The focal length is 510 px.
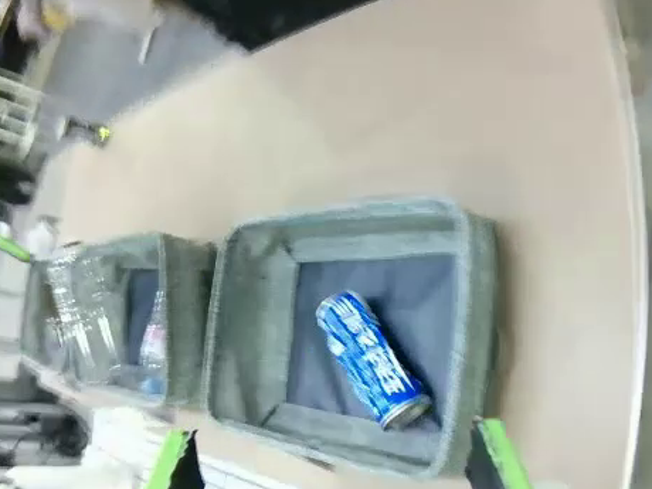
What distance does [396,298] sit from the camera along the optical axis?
489 millimetres

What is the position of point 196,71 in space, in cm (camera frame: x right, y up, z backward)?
(-70.7, 95.9, -264.8)

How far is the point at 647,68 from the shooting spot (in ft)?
3.82

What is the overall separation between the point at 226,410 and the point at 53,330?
0.71 meters

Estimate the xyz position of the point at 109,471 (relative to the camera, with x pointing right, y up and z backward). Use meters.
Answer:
(-0.484, -0.497, -0.988)

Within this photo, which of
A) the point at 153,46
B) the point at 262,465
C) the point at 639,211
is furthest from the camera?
the point at 153,46

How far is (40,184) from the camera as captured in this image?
13.318ft

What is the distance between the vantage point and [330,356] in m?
0.52

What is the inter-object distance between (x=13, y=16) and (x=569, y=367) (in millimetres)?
6266

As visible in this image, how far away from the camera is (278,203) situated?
0.64 metres

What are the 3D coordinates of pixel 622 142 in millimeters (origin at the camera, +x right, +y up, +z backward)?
(255, 93, -386)

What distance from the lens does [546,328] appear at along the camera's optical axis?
0.40 m

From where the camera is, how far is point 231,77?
0.79 metres

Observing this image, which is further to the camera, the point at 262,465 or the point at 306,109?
the point at 306,109

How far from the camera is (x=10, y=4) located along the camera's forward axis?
450.8 cm

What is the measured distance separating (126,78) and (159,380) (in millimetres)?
3182

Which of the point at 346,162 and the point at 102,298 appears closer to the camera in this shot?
the point at 346,162

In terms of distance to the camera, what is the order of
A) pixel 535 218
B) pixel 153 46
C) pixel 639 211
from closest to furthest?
pixel 639 211
pixel 535 218
pixel 153 46

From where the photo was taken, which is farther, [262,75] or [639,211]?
[262,75]

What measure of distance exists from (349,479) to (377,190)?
30.4 centimetres

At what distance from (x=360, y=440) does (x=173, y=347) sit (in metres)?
0.25

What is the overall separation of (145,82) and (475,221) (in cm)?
313.9

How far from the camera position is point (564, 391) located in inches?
14.62
